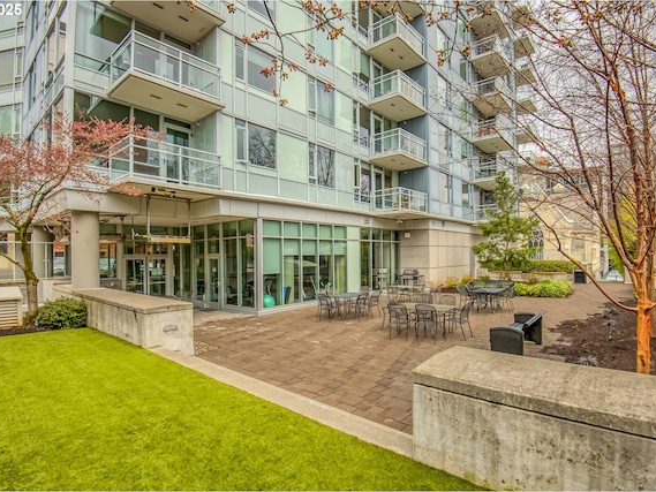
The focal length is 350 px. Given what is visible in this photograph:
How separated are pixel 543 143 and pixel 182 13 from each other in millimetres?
11849

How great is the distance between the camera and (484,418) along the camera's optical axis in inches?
105

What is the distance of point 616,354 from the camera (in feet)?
21.0

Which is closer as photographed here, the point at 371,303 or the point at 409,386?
the point at 409,386

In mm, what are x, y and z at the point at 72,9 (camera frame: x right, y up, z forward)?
(-7394, 6838, 10461)

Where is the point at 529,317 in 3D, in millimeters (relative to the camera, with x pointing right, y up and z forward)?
(4300, -1523, 7410)

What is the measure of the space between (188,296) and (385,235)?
10705 mm

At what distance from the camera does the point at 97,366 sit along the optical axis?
19.5 ft

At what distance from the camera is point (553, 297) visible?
630 inches

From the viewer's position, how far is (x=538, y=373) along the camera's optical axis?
9.56 ft

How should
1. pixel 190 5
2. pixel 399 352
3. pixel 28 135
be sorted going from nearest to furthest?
1. pixel 190 5
2. pixel 399 352
3. pixel 28 135

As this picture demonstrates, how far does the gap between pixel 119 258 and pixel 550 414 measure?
48.1 feet

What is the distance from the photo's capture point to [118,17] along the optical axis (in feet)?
36.7

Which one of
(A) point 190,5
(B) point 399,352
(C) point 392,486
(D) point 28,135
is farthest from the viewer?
(D) point 28,135

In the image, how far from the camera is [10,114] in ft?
63.8

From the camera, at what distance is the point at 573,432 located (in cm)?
231

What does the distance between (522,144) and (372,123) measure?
1426cm

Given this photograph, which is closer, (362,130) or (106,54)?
(106,54)

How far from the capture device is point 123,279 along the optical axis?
13.6 m

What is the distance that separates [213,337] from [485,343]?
6803 mm

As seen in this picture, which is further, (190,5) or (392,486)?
(190,5)

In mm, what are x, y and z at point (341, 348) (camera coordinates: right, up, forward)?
(319, -2309, 7951)

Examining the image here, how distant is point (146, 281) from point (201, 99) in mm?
7549
